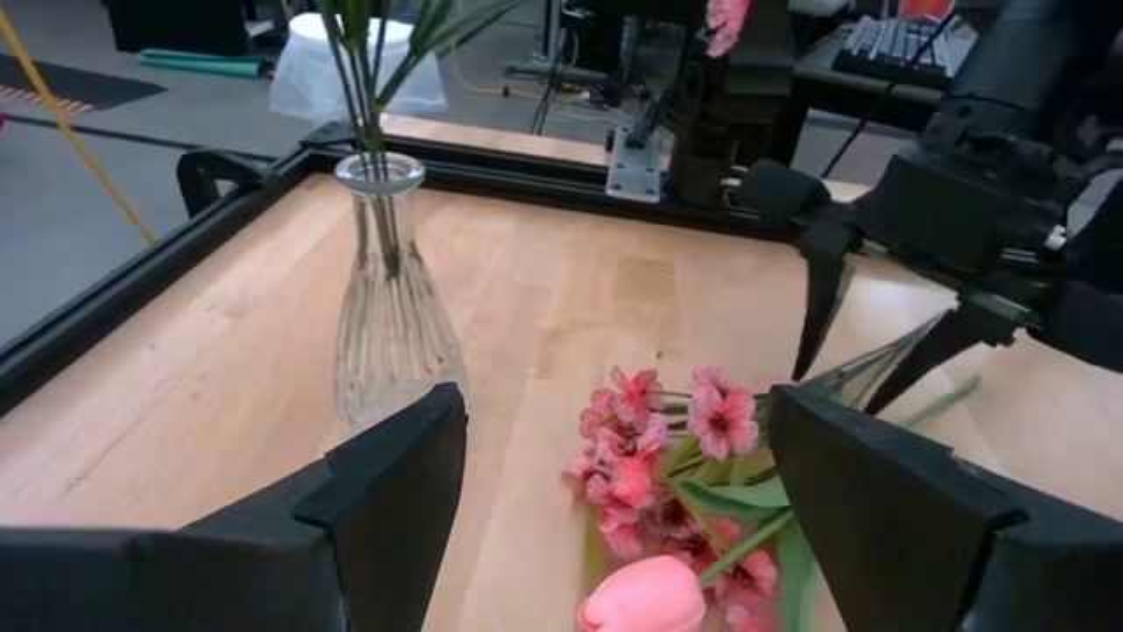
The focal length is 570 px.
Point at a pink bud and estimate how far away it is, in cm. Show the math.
Location: (641, 596)
Opposite edges: (592, 593), (702, 593)
Span in pixels = 702 - 592 = 110 px
True span: about 4.2 cm
Depth = focal length * true span / span in pixels = 570 * 4.2 / 110 = 21.8 cm
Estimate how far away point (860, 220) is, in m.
0.270
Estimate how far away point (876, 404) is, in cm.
29.4
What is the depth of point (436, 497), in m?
0.089
